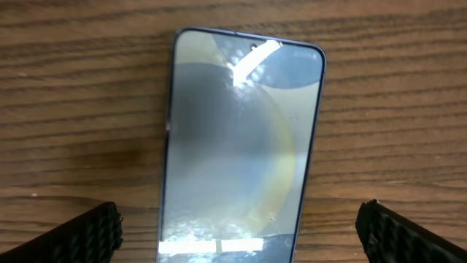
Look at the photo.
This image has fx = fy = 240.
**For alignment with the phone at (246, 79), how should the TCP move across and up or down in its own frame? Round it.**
right by 1 cm; up by 4 cm

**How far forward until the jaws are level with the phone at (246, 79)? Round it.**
4 cm

